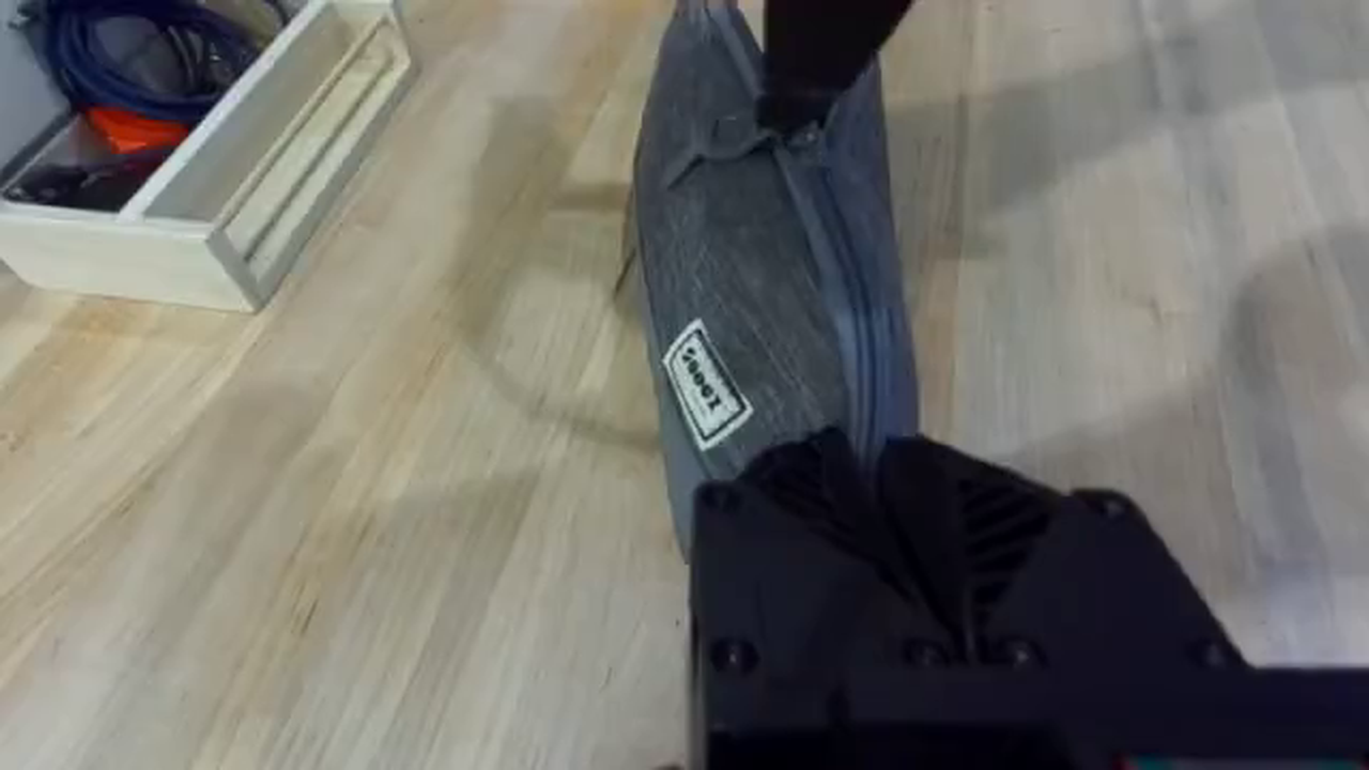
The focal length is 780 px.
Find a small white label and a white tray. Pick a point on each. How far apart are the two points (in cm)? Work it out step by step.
Small white label: at (704, 386), depth ≈ 23.4 cm
White tray: at (238, 159), depth ≈ 34.5 cm
Difference in the image plane ≈ 22.7 cm
Depth difference = 34.5 − 23.4 = 11.1 cm
Straight-line distance = √(difference in the image plane² + depth difference²) = √(22.7² + 11.1²) = 25.3 cm
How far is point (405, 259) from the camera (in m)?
0.339
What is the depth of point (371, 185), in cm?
37.2
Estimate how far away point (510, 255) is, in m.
0.338
